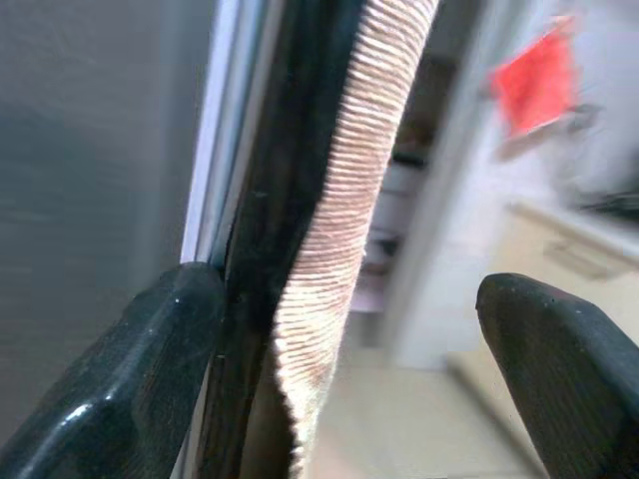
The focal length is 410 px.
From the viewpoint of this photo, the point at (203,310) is 8.2 centimeters away.
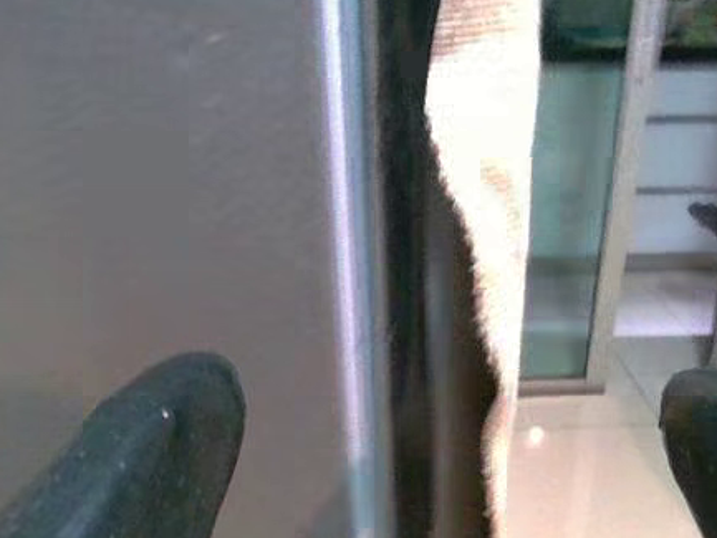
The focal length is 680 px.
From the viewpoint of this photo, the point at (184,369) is 8.7 centimeters away.
